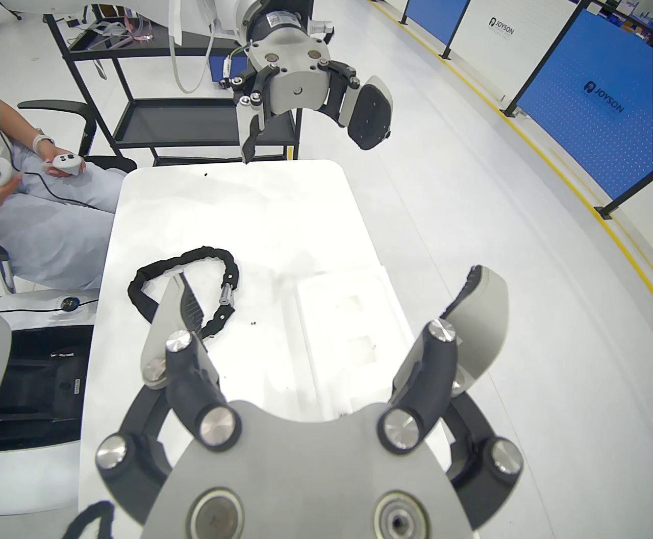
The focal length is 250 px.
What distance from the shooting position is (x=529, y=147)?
2227 millimetres

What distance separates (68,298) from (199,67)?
2.553 meters

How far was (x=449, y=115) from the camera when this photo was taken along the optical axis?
2310mm

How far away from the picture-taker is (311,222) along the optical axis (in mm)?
620

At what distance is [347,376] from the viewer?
1.389 feet

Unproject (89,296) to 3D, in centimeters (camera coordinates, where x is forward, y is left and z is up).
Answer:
(68.6, 64.4, -9.9)

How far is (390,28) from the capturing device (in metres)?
3.595

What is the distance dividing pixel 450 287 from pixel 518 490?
0.904m

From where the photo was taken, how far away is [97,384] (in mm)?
397

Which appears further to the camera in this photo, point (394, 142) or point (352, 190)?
point (394, 142)

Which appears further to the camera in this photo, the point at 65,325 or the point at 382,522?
the point at 65,325

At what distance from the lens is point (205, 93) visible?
2.014 m

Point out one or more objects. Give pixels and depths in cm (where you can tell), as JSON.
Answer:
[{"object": "black cart", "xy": [179, 117], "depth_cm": 110.7}, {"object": "chain lock", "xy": [179, 265]}]

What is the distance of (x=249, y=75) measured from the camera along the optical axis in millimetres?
203

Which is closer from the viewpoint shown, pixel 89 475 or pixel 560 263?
pixel 89 475

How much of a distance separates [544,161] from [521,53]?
1.315m

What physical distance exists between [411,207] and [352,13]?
4.466 metres

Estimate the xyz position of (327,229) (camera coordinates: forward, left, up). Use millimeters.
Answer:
(615, -36, 81)
